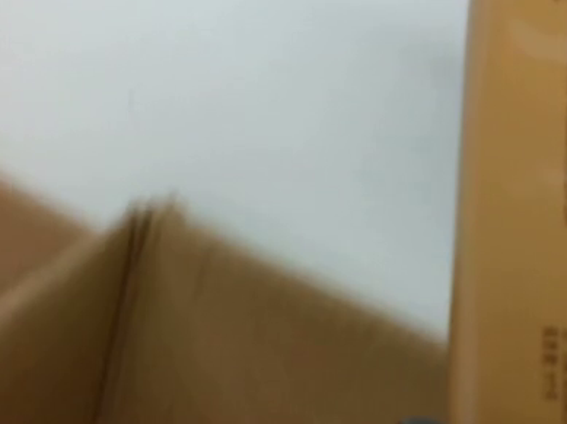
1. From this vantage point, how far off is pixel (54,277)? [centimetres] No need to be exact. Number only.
24
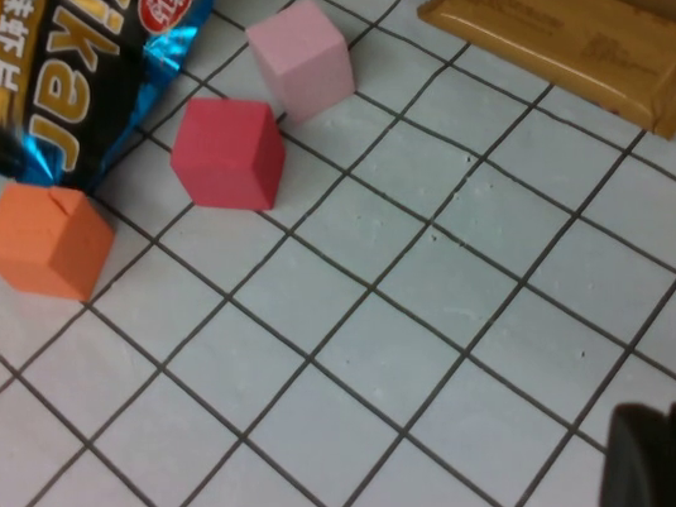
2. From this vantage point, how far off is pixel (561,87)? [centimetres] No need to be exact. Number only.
36
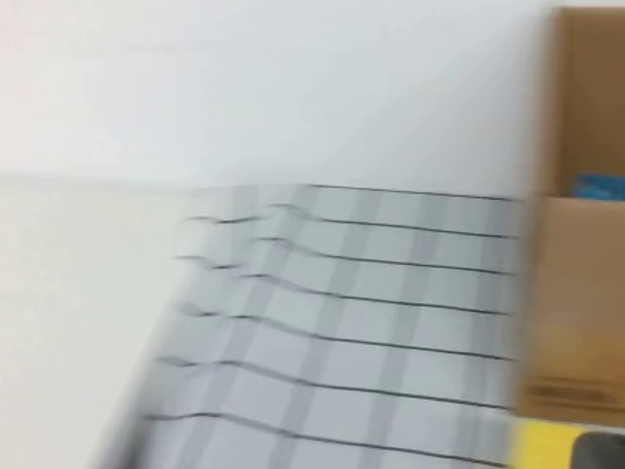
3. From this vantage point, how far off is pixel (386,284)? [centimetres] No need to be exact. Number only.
60
